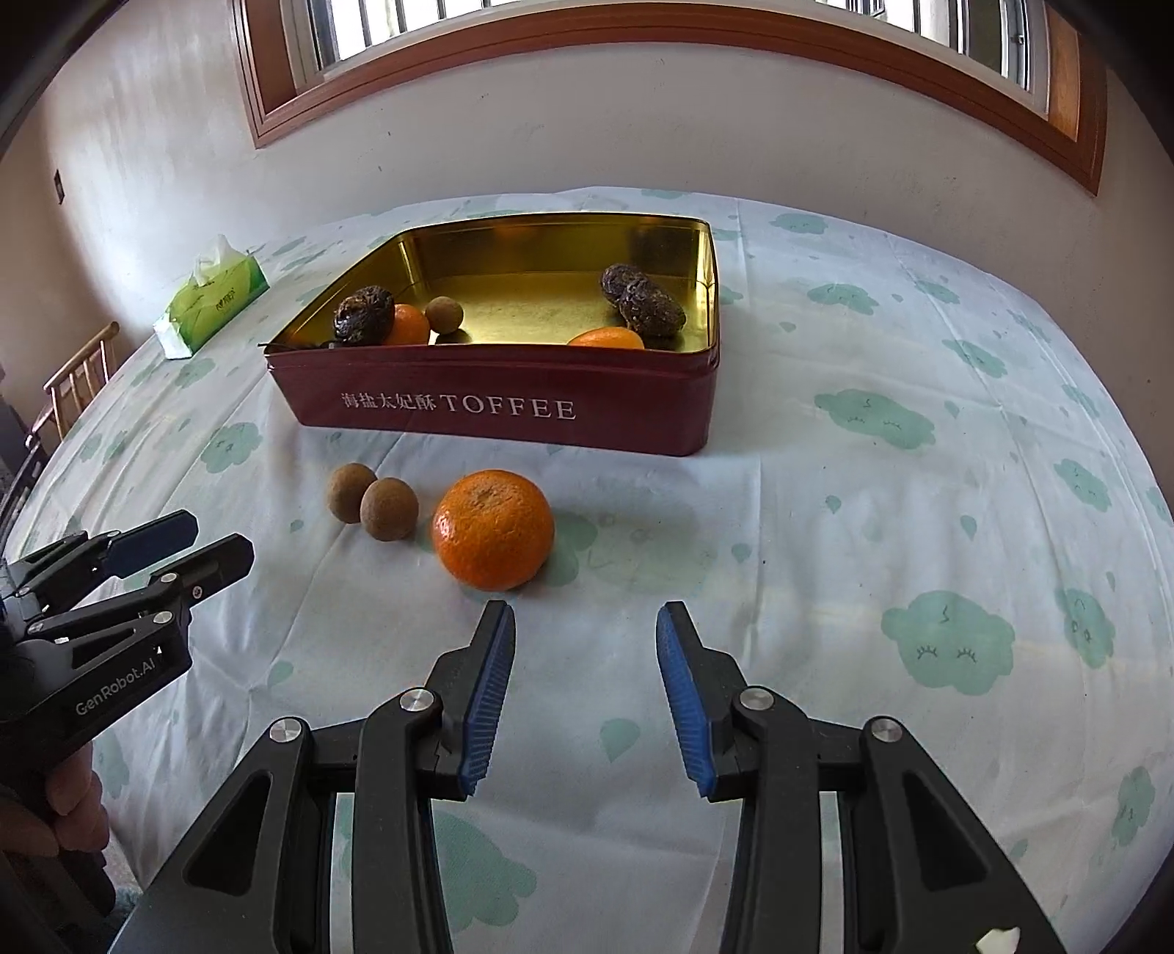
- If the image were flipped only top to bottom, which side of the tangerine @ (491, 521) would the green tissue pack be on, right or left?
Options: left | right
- left
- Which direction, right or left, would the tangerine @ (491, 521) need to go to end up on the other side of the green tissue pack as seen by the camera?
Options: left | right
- left
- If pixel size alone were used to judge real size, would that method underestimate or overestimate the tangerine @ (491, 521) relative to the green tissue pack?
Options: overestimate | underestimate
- overestimate
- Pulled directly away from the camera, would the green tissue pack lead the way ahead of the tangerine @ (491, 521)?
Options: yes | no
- yes
